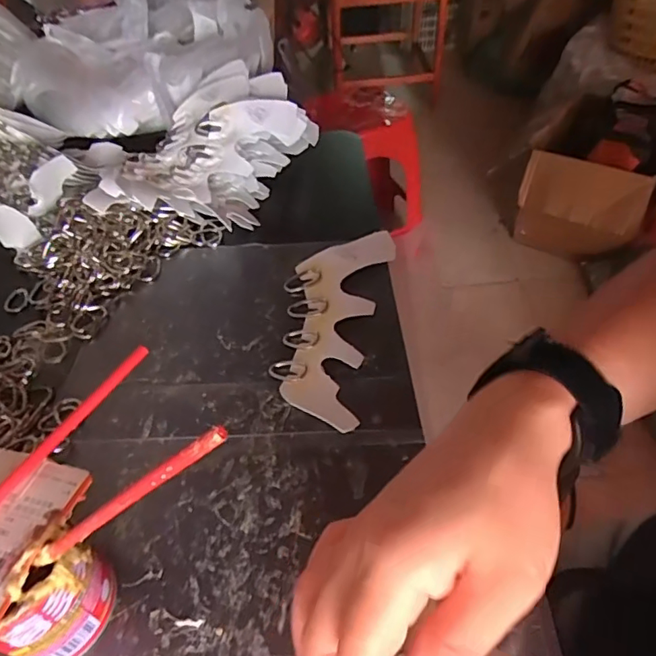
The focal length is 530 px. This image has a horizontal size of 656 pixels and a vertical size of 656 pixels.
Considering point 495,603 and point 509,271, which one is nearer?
point 495,603

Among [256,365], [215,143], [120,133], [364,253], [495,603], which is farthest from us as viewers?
[120,133]

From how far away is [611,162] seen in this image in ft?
4.56

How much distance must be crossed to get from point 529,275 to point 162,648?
152.9 centimetres

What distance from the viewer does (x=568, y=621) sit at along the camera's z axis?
322 mm

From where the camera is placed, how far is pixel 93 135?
63.8cm

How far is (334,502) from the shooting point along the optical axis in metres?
0.32

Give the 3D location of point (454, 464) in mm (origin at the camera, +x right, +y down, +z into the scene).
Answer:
(43, 47, 180)

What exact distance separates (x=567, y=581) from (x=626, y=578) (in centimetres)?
3.5

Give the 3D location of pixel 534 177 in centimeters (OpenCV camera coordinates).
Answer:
(54.3, -39.6, 138.3)

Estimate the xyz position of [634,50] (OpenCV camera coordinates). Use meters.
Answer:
(0.947, -0.857, 1.628)

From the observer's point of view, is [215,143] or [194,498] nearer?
[194,498]

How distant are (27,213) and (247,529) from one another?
38.5cm

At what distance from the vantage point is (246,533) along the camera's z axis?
0.31 metres

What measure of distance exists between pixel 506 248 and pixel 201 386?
1426 mm

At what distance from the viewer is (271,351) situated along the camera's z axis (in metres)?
0.41

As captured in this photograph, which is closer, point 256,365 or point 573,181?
point 256,365

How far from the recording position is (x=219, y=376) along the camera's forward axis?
394 mm

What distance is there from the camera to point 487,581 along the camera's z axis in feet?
0.56

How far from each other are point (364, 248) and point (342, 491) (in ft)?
0.76

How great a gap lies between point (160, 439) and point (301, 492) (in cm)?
10.6

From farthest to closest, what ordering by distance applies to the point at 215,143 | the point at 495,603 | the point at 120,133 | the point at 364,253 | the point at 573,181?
the point at 573,181 > the point at 120,133 > the point at 215,143 > the point at 364,253 > the point at 495,603

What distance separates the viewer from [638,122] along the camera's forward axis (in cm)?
141.3
